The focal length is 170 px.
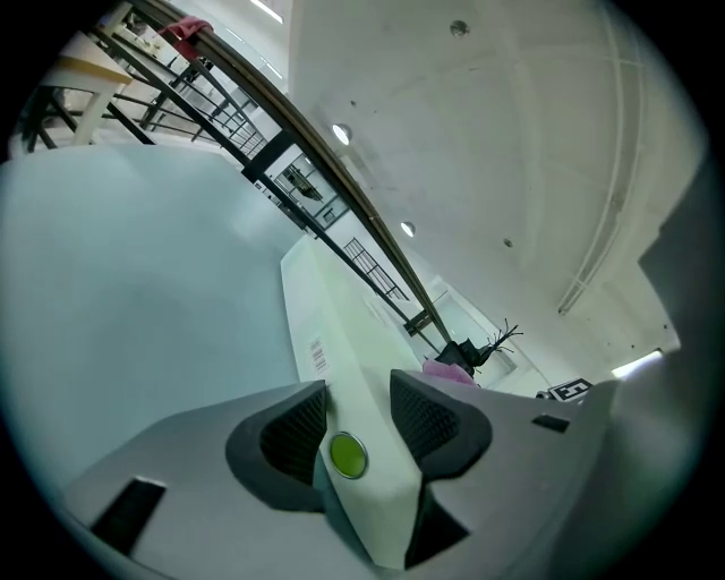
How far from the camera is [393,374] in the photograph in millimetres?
106

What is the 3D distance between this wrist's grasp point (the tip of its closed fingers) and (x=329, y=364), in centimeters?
3.7

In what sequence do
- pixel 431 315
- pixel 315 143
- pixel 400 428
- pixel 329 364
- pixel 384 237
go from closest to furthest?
pixel 400 428 → pixel 329 364 → pixel 315 143 → pixel 384 237 → pixel 431 315

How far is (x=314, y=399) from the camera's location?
0.300 ft

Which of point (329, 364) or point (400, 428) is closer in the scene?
point (400, 428)

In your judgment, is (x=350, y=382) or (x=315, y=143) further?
(x=315, y=143)

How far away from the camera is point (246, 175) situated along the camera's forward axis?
1.498ft

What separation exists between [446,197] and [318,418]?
4.115 metres

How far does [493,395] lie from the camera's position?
0.062 metres

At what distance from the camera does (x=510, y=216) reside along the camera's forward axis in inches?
87.79

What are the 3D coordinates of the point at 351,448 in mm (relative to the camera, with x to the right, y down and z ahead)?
(-8, 108, 91)

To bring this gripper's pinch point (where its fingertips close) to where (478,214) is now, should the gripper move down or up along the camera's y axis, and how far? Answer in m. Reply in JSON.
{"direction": "up", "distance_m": 1.517}

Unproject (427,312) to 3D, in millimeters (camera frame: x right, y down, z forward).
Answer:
(537, 186, 1365)

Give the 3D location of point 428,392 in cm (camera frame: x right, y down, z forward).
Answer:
(3.5, 5.4, 7.9)

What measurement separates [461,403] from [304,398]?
0.258 ft

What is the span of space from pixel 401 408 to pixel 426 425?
0.083ft

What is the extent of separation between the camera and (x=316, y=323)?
14.1 cm

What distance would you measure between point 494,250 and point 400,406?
407.0 centimetres

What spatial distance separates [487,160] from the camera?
191.4 centimetres

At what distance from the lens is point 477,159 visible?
6.703 ft

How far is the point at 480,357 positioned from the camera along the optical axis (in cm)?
143.9

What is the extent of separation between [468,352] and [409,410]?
1.828 m

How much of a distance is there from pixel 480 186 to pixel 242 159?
3.397 meters

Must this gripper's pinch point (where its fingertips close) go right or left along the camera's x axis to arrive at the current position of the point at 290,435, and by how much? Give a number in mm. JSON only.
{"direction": "left", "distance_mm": 43}

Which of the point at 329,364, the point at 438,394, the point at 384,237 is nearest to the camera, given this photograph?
the point at 438,394

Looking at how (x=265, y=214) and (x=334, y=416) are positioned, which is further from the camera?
(x=265, y=214)

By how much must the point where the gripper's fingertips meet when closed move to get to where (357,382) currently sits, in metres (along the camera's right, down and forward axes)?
(-0.012, 0.012, 0.002)
